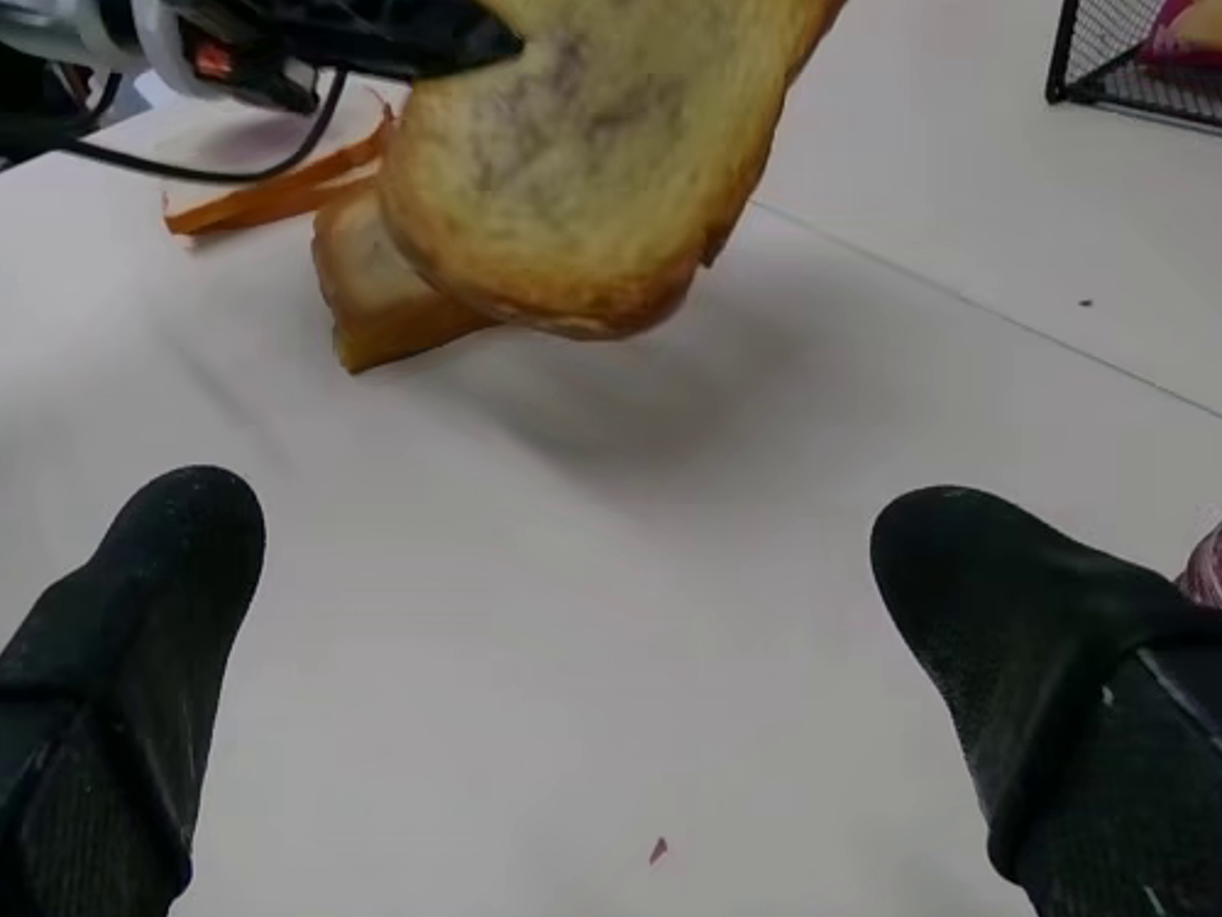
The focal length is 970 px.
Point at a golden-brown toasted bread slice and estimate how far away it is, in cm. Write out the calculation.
Position in the image: (565, 182)
Opposite edges: (479, 71), (759, 180)
Apparent size = √((759 − 479)² + (180 − 71)²) = 300 px
Actual size ≈ 9.3 cm
Depth = focal length × actual size / apparent size = 970 × 9.3 / 300 = 30.1 cm
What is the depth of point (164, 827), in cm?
7.5
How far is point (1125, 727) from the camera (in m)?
0.067
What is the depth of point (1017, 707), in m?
0.078
